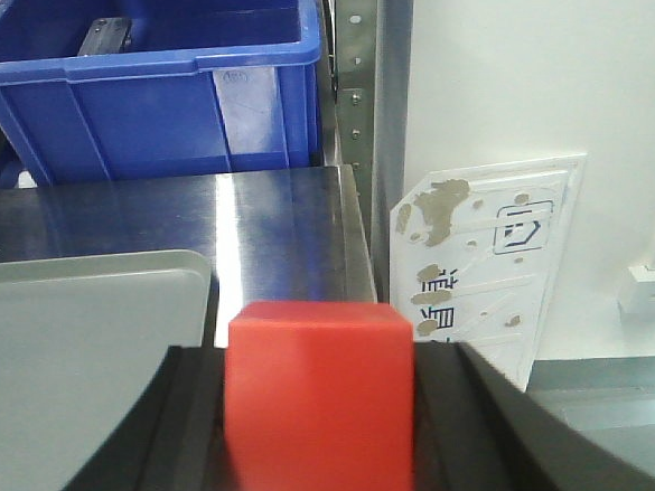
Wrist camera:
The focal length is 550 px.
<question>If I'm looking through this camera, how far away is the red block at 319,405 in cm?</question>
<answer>9.6 cm.</answer>
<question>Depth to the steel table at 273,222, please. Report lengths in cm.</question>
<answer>53.7 cm.</answer>
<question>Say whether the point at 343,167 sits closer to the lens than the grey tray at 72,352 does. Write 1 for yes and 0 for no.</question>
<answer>0</answer>
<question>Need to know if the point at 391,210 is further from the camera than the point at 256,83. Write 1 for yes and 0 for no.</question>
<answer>1</answer>
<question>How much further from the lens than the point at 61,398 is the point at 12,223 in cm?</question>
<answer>17.0 cm.</answer>
